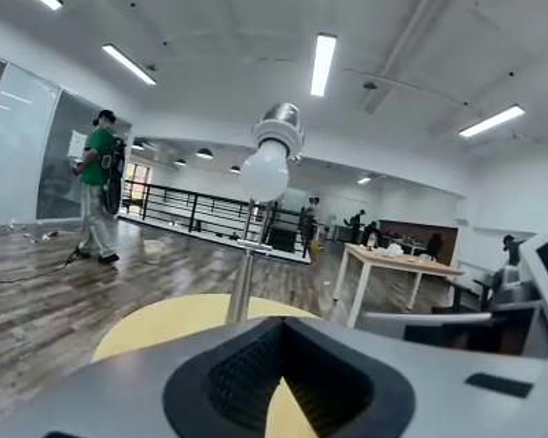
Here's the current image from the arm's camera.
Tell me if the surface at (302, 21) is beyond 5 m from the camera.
no
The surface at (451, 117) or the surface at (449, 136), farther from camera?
the surface at (449, 136)
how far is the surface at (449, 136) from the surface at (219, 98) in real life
about 5.12 m
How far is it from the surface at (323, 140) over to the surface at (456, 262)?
about 4.14 m
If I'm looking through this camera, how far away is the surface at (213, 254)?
about 3.47 m
